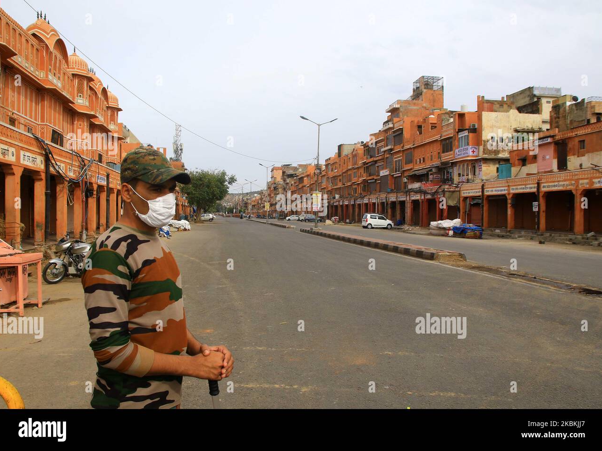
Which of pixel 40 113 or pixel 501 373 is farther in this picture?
pixel 40 113

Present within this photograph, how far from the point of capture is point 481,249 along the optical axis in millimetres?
20891

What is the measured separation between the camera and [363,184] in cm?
7404

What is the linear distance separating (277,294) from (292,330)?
2693 millimetres

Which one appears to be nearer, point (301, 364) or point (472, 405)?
point (472, 405)

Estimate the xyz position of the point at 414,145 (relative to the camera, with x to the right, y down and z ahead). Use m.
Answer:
(14.47, -10.17, 53.85)

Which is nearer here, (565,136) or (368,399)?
(368,399)

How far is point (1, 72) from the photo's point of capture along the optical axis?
626 inches

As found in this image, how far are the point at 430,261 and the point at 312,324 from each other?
942 centimetres

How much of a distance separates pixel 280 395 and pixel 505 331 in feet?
12.0

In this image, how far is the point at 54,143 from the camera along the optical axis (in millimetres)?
21005

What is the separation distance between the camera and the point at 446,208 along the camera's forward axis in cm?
4497

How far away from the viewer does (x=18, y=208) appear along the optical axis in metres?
14.0

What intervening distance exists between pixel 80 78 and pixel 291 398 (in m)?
26.9

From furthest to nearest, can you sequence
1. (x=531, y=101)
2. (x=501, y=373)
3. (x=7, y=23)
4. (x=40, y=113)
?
(x=531, y=101) > (x=40, y=113) > (x=7, y=23) > (x=501, y=373)

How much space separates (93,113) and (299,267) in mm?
19584

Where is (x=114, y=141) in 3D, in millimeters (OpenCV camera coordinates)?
(-14735, -6638, 33587)

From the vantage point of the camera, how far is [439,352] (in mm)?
5028

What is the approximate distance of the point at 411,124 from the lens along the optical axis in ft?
184

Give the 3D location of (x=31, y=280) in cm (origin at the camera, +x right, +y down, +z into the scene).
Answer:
(-693, 142, 1091)

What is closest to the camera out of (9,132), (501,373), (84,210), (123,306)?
(123,306)

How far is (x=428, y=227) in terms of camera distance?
4966 centimetres

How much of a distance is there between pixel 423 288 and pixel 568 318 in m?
2.98
